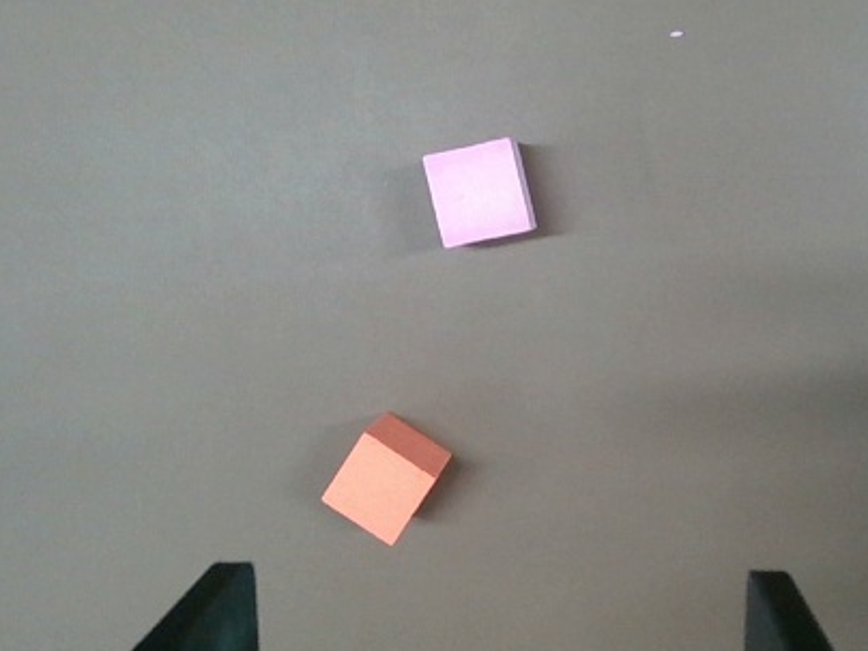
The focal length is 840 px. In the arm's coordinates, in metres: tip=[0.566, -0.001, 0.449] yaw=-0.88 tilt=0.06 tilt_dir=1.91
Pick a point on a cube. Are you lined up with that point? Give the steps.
Cube: at (478, 187)
Going straight down, the gripper lands at: (574, 340)
Error right in the picture ≈ -0.060 m
Error up in the picture ≈ 0.109 m
Picture right, in the arm's axes = (cos(yaw), sin(yaw)) = (cos(-0.88), sin(-0.88)) = (0.637, -0.771)
Picture up, in the arm's axes = (-sin(yaw), cos(yaw)) = (0.771, 0.637)
Move = error right × picture right + error up × picture up = -0.060 × (0.637, -0.771) + 0.109 × (0.771, 0.637) = (0.046, 0.116) m
Goal = tip + move = (0.566, -0.001) + (0.046, 0.116) = (0.612, 0.115) m
Length of the move = √(0.046² + 0.116²) = 0.125 m
Lined up (within 0.02 m)? 0.125 ≥ 0.02, so no
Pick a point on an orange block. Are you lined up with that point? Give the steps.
Orange block: at (392, 467)
Going straight down, the gripper lands at: (574, 340)
Error right in the picture ≈ -0.124 m
Error up in the picture ≈ -0.079 m
Picture right, in the arm's axes = (cos(yaw), sin(yaw)) = (cos(-0.88), sin(-0.88)) = (0.637, -0.771)
Picture up, in the arm's axes = (-sin(yaw), cos(yaw)) = (0.771, 0.637)
Move = error right × picture right + error up × picture up = -0.124 × (0.637, -0.771) + (-0.079) × (0.771, 0.637) = (-0.140, 0.045) m
Goal = tip + move = (0.566, -0.001) + (-0.140, 0.045) = (0.426, 0.044) m
Length of the move = √((-0.140)² + 0.045²) = 0.147 m
Lined up (within 0.02 m)? 0.147 ≥ 0.02, so no
